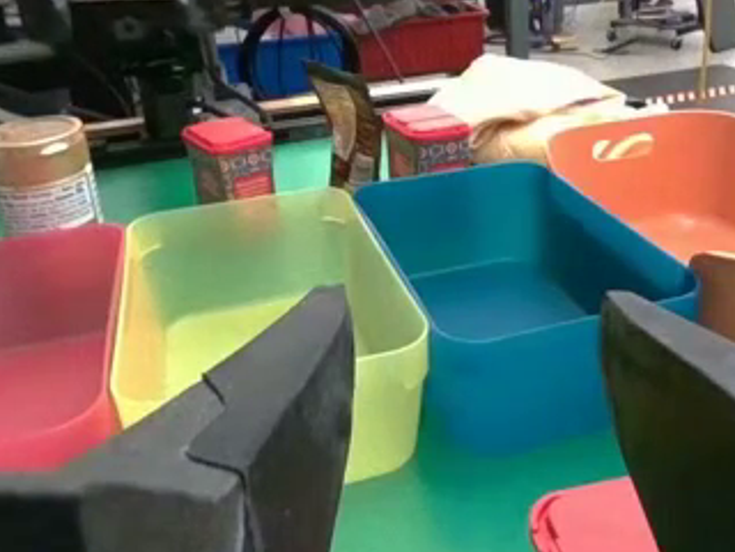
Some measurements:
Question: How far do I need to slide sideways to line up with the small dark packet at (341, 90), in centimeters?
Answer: left by 5.8 cm

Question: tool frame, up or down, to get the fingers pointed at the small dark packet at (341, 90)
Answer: down

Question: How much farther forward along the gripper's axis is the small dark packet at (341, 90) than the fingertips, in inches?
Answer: ~17.1 in

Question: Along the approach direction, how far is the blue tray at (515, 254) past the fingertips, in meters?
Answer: ~0.352 m

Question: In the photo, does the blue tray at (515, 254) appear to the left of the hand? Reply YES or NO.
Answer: NO

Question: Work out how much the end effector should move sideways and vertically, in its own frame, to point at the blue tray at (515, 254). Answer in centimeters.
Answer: right by 6.0 cm; down by 15.5 cm

